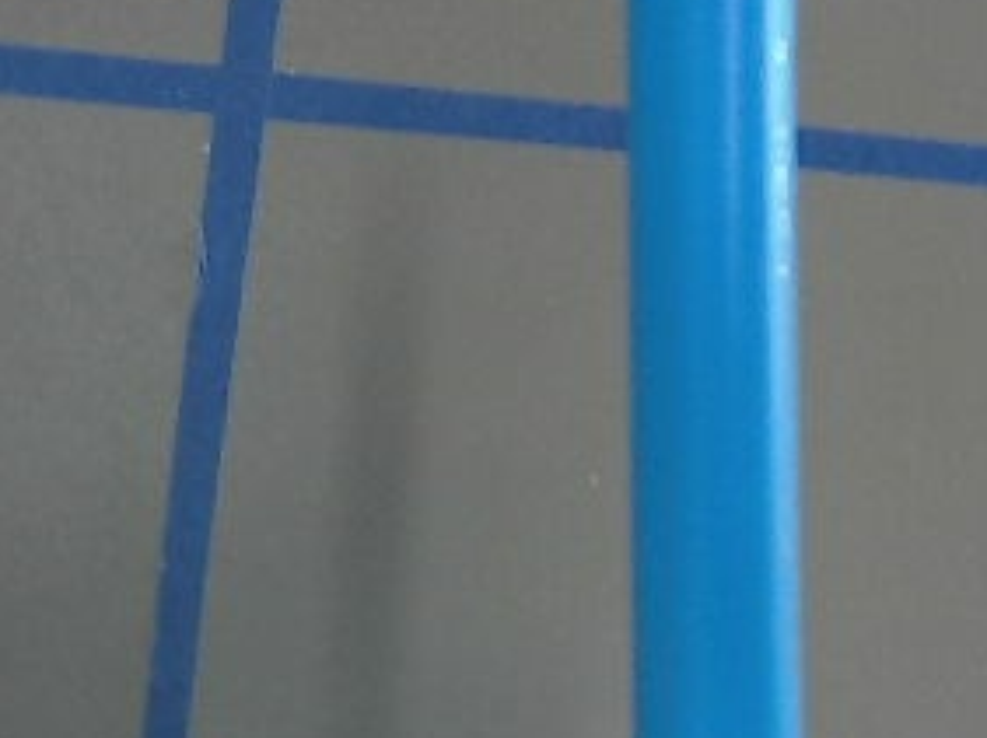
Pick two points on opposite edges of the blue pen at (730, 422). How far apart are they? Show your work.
Real size ≈ 1.3 cm
Edge pixels: (635, 424), (796, 422)
Size in the image = √((796 - 635)² + (424 - 422)²) = 161 px
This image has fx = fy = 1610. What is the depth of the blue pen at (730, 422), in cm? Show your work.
Depth = focal length · real size / size in the image = 1610 · 1.3 / 161 = 13.0 cm
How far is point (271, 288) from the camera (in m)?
0.338
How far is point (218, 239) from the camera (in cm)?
33.1
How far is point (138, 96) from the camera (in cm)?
31.5
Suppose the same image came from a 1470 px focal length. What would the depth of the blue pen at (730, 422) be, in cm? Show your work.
Depth = focal length · real size / size in the image = 1470 · 1.3 / 161 = 11.9 cm
